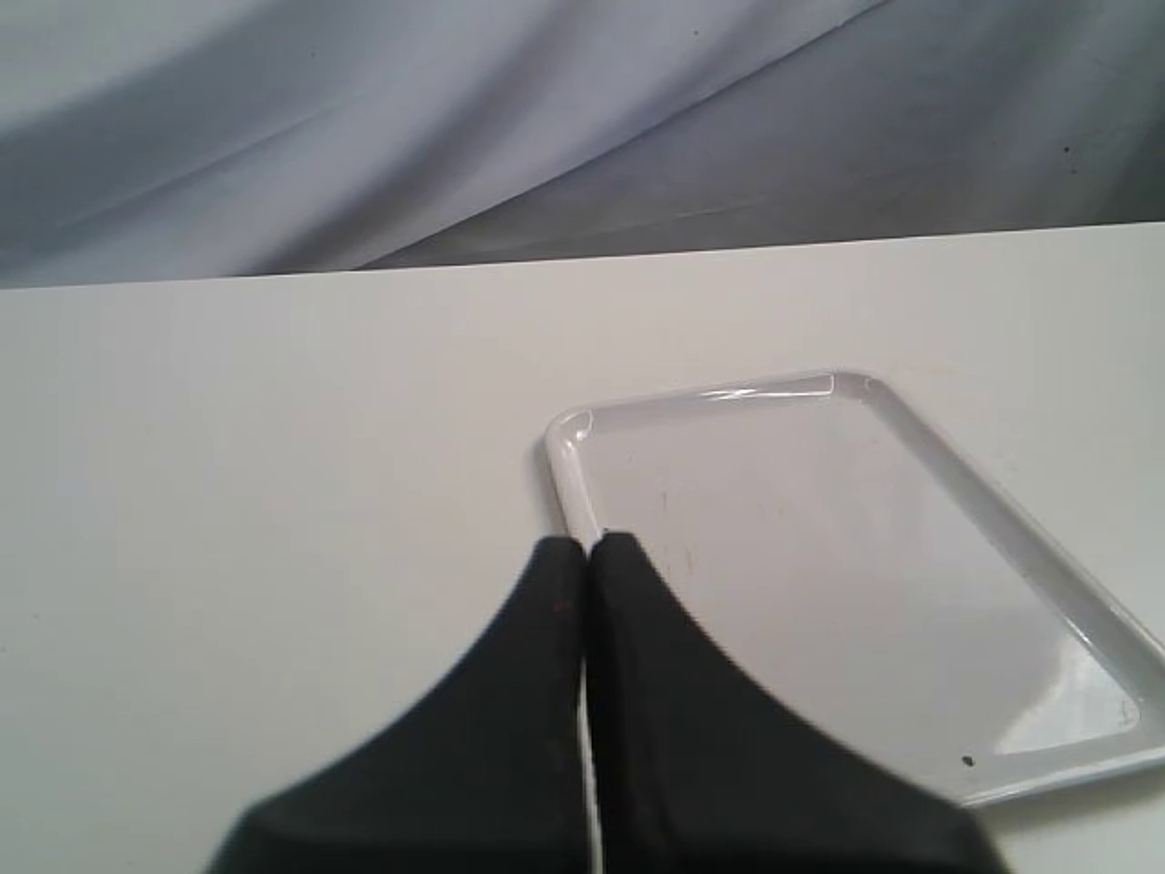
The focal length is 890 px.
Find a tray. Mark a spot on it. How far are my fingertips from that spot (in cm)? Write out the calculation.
Where the fingertips would meet: pixel (591, 635), depth ≈ 12.0 cm
Tray: pixel (850, 563), depth ≈ 38.0 cm
Forward = object depth - fingertip depth = 38.0 - 12.0 = 26.0 cm
Right of the fingertips ≈ 11.3 cm
Down from the fingertips ≈ 3.9 cm
Total distance = √(forward² + right² + down²) = √(26.0² + 11.3² + 3.9²) = 28.6 cm
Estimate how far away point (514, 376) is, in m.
0.523
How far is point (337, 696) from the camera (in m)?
0.333
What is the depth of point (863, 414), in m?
0.474
